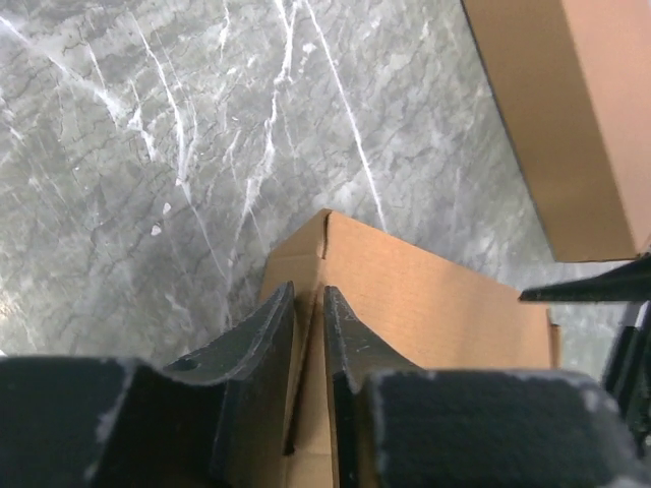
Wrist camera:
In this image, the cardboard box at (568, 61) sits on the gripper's right.
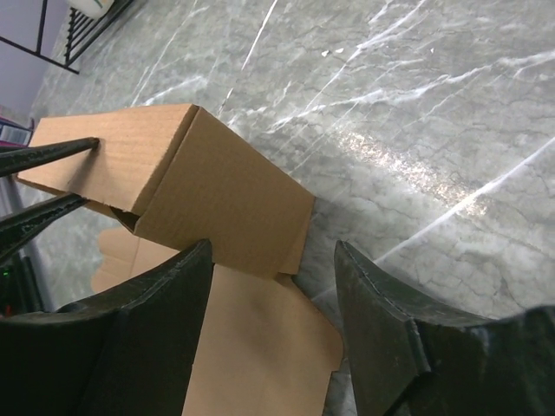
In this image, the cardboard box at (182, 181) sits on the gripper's left.
